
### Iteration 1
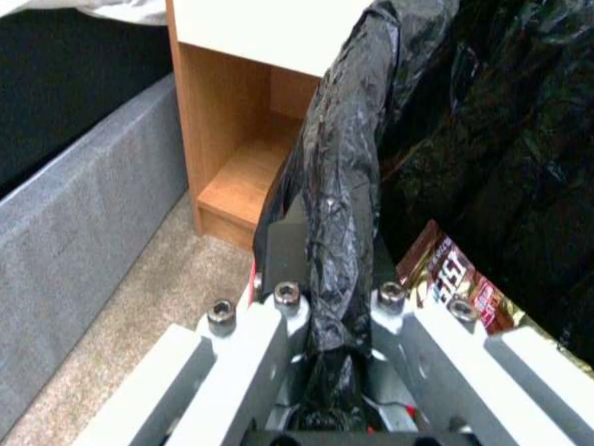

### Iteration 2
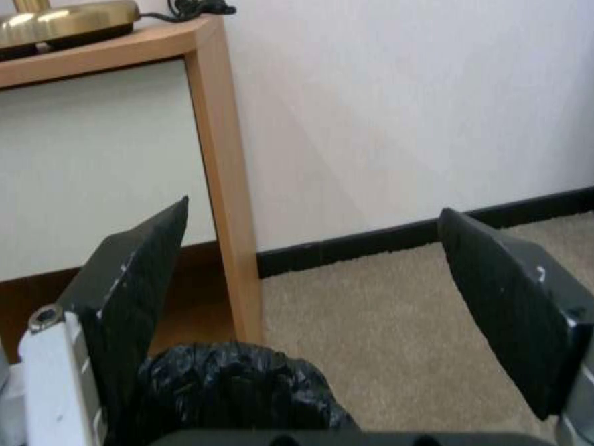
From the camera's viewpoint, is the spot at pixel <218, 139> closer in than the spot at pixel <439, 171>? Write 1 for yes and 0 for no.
1
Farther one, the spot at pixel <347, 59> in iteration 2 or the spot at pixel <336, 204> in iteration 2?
spot at pixel <336, 204> in iteration 2
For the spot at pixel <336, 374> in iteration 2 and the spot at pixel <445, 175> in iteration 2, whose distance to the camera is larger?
spot at pixel <445, 175> in iteration 2
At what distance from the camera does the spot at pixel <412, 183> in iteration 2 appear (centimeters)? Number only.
76.4
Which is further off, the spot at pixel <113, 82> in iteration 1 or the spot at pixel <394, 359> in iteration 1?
spot at pixel <113, 82> in iteration 1
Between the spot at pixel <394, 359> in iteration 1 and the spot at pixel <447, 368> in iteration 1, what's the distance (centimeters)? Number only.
1.8
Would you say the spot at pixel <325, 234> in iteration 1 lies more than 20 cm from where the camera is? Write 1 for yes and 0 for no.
0
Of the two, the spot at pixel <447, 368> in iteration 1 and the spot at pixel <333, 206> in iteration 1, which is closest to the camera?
spot at pixel <447, 368> in iteration 1
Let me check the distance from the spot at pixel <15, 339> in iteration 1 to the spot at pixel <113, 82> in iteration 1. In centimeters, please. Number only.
30.0
